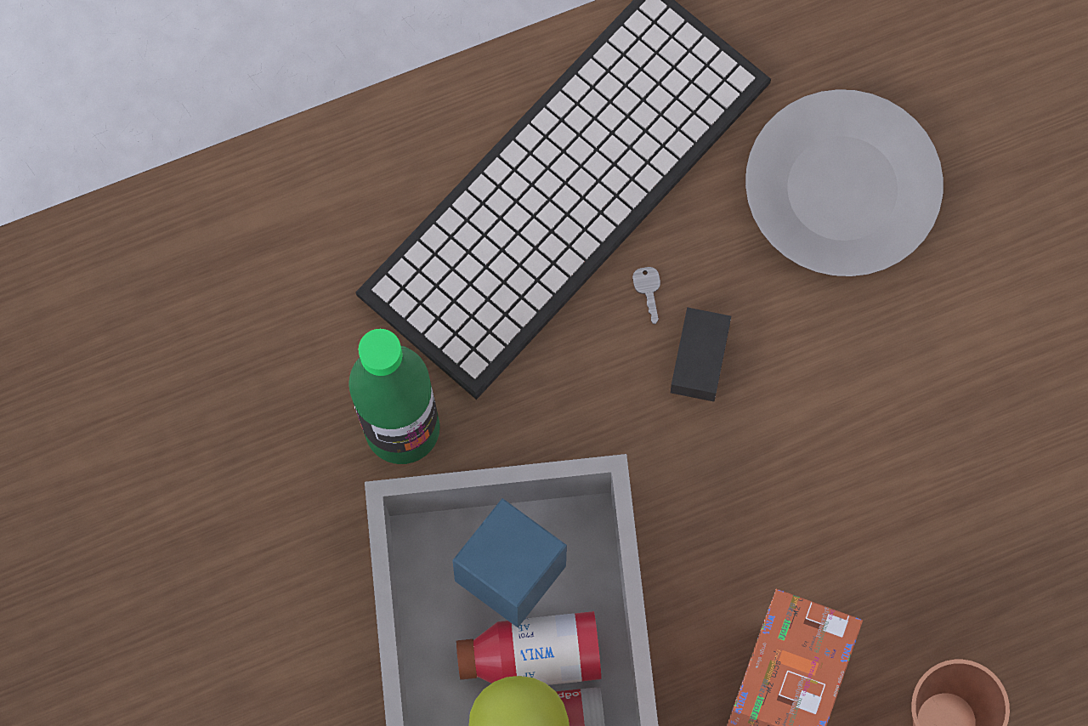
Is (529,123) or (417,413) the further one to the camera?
(529,123)

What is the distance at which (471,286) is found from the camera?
209.1cm

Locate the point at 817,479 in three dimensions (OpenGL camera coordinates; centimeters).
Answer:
(21.5, -9.2, -205.9)

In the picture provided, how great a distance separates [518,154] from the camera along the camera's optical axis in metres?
2.12

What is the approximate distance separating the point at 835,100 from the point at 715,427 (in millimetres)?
287

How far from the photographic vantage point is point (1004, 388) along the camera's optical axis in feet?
6.81

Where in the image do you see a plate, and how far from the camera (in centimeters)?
(844, 183), 212.0 centimeters

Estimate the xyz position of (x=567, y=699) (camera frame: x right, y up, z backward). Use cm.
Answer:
(1.8, -25.3, -197.5)

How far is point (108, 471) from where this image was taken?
6.794 ft

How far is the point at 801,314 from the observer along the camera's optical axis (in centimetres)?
209.5

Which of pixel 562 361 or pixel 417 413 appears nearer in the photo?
pixel 417 413

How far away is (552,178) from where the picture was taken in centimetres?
211.1

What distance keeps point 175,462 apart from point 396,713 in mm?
288

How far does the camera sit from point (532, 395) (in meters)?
2.08

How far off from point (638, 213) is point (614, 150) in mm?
57

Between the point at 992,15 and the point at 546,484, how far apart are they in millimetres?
550

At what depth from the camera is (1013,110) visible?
213.8cm

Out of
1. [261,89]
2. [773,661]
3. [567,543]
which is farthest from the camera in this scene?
[261,89]
